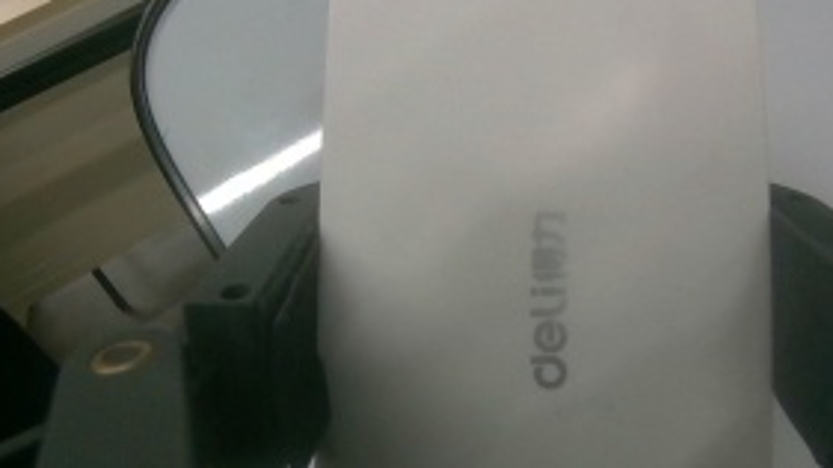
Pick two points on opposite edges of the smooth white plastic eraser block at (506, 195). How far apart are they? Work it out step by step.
Real size ~ 6.1 cm
Edge pixels: (321, 195), (769, 195)
Size in pixels = 769 - 321 = 448 px
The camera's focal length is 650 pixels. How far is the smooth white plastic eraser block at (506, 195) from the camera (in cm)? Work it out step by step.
Depth = focal length * real size / size in pixels = 650 * 6.1 / 448 = 8.9 cm
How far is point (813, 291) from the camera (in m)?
0.079
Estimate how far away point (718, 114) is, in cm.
9.0
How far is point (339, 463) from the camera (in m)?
0.083
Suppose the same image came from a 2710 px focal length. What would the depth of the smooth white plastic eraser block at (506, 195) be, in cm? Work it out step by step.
Depth = focal length * real size / size in pixels = 2710 * 6.1 / 448 = 36.9 cm
